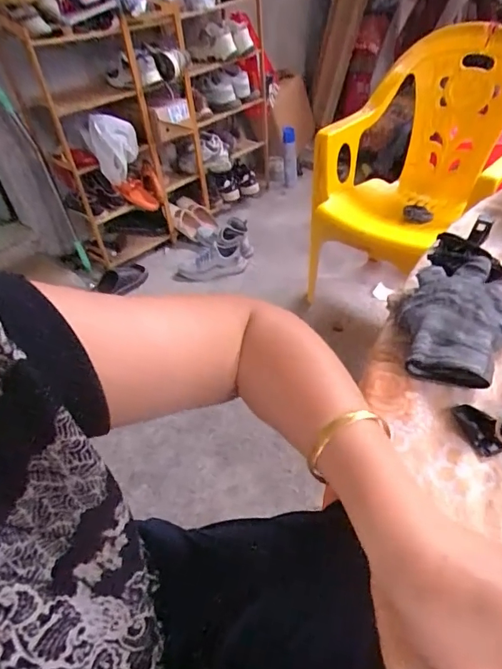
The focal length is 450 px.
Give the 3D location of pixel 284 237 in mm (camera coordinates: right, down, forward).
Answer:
(146, -414, 1940)

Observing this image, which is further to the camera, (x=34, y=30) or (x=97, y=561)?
(x=34, y=30)

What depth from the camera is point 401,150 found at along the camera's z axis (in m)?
2.198

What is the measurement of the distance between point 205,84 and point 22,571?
73.09 inches

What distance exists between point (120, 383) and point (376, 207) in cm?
130.1

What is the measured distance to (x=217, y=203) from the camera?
2103 millimetres

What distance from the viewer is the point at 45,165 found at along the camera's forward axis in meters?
1.598

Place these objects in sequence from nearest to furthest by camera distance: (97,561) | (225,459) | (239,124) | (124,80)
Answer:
(97,561), (225,459), (124,80), (239,124)

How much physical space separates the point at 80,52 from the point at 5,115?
0.320m

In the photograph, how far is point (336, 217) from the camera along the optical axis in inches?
53.85

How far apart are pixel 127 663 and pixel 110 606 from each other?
0.147 ft

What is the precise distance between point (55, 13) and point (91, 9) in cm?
10.9

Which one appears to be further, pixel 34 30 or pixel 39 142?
pixel 39 142

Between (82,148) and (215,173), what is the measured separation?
1.964 ft

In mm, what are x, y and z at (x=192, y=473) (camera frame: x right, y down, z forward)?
(-153, 368, 1190)

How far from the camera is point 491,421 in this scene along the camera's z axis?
0.305m

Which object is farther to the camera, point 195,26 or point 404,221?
point 195,26

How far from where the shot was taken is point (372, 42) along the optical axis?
2308 millimetres

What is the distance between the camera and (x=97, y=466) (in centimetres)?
24.3

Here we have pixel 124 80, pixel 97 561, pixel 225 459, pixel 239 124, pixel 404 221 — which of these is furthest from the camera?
pixel 239 124

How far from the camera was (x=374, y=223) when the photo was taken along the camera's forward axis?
4.534 ft

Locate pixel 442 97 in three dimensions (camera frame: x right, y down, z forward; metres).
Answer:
(0.615, -0.758, 1.430)

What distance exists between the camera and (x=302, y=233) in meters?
1.908
